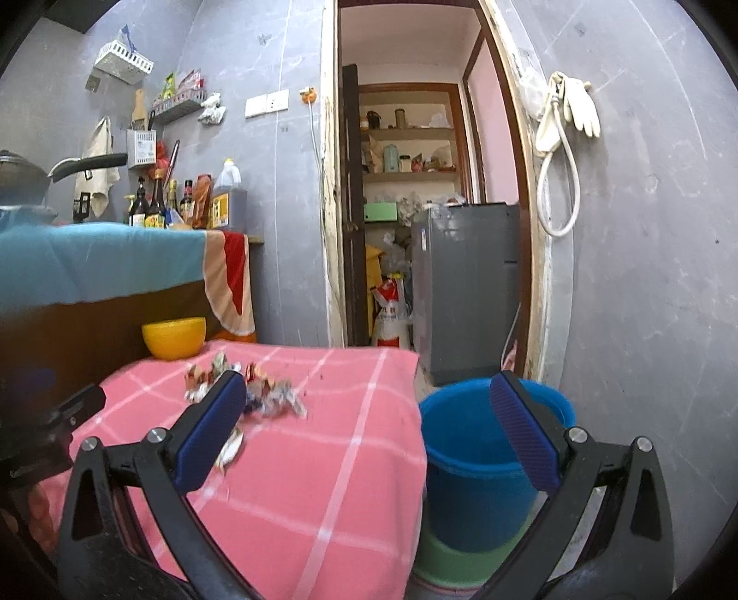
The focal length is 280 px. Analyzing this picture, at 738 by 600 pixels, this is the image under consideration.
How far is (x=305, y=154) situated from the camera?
847 millimetres

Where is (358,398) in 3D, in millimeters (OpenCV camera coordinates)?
(-6, 122, 315)

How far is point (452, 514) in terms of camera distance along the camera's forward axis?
0.330m

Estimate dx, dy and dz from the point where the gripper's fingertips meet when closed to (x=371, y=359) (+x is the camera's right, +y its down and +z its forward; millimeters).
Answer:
(11, 67, 311)

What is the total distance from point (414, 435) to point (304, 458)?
4.52 inches

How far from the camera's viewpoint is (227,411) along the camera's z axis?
87mm

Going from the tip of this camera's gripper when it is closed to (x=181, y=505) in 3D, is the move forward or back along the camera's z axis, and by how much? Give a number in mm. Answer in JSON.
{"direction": "back", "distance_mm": 90}

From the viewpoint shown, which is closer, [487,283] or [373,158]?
[487,283]

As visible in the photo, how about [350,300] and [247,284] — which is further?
[350,300]

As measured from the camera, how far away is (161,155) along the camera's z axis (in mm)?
834

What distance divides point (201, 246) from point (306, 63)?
80.4 cm

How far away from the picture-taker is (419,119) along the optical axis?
2.014 m

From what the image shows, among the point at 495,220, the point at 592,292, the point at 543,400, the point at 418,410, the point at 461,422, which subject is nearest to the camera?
the point at 418,410

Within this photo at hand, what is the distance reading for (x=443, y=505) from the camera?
0.340 metres

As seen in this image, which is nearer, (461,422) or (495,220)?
(461,422)

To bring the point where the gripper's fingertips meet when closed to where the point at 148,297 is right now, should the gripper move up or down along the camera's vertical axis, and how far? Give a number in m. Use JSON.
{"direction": "up", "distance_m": 0.029}

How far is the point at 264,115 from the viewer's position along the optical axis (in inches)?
32.76

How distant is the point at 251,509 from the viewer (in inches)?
6.23

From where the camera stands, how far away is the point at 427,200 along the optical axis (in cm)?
210.8

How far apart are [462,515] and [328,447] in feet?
0.939

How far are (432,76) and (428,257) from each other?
177.7 cm

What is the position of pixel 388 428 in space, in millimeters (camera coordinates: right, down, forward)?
(24, 134, 260)

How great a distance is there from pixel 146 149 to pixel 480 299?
5.144 feet

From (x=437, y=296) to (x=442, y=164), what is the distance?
1343 mm

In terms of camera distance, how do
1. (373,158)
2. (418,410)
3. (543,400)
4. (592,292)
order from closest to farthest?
(418,410), (543,400), (592,292), (373,158)

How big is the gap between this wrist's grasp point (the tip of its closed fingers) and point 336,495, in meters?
0.135

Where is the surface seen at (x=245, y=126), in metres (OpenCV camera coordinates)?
(-0.435, -0.614, 0.843)
